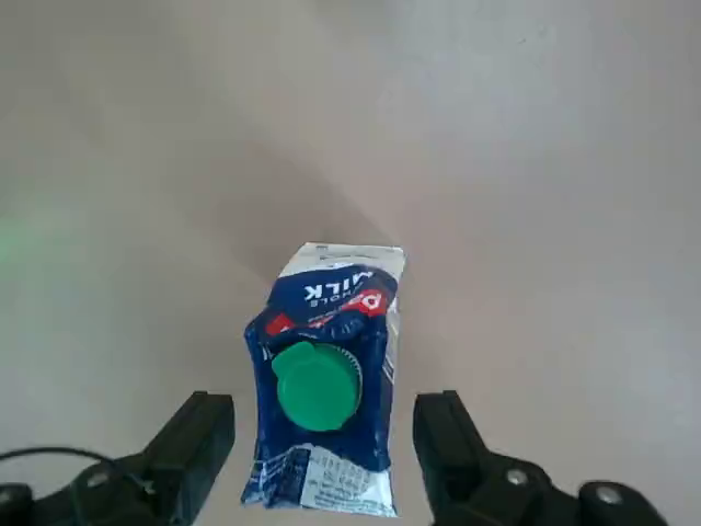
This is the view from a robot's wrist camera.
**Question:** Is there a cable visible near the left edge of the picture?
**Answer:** Yes, a thin black one

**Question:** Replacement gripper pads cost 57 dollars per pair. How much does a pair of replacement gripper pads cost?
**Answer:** 57 dollars

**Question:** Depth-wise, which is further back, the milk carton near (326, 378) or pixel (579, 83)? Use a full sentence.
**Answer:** Of the pair the milk carton near (326, 378) and pixel (579, 83), the one farther out is pixel (579, 83).

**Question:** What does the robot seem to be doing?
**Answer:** Reaching to pick up a milk carton

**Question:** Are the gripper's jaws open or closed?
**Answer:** Open

